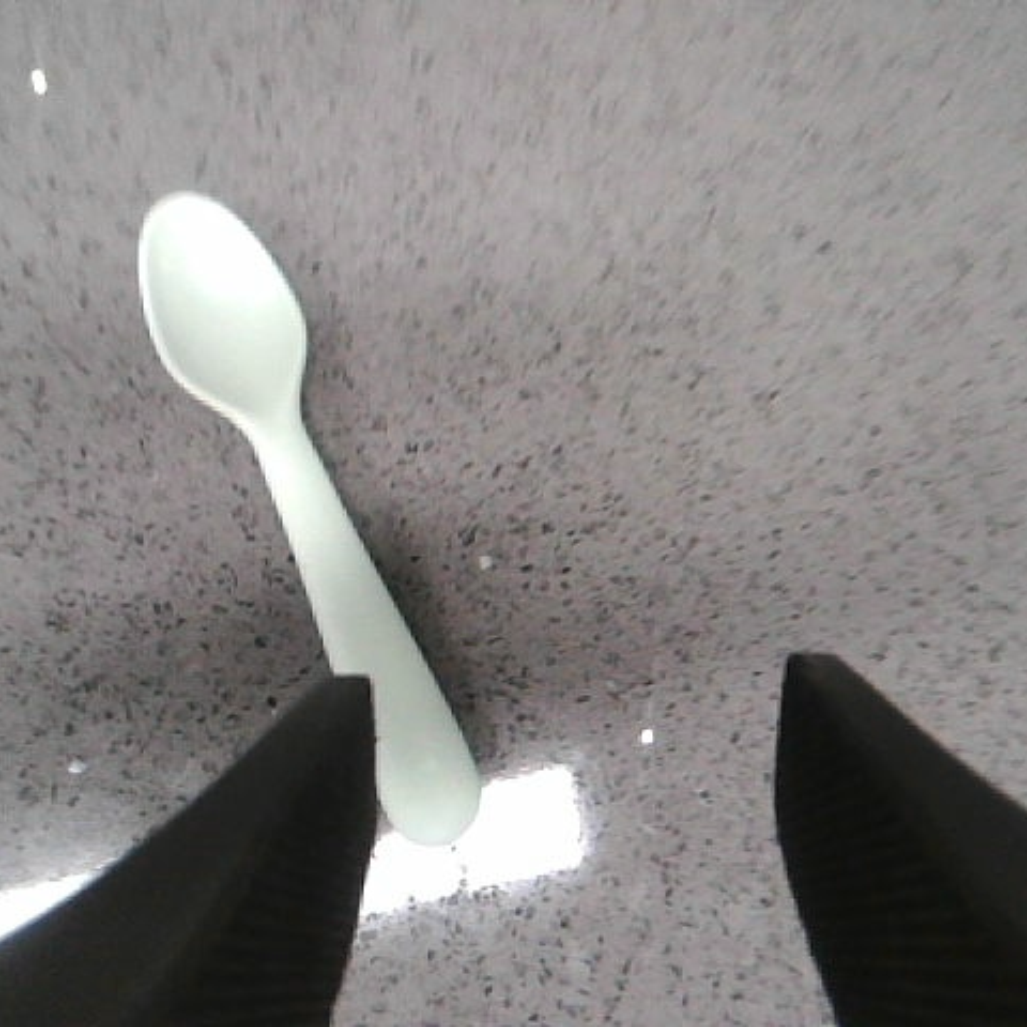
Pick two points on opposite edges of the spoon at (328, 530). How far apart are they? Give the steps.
True size: about 15.4 cm
Endpoints: (164, 200), (472, 819)
Size in pixels = sqrt((472 - 164)^2 + (819 - 200)^2) = 691 px
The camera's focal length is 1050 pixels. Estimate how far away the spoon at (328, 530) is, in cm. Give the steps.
Distance from the camera = focal length * true size / size in pixels = 1050 * 15.4 / 691 = 23.4 cm
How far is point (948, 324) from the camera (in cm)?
28.6
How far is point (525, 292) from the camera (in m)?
0.260
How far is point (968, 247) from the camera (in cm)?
29.2
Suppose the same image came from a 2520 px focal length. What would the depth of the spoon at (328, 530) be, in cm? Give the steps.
Distance from the camera = focal length * true size / size in pixels = 2520 * 15.4 / 691 = 56.2 cm
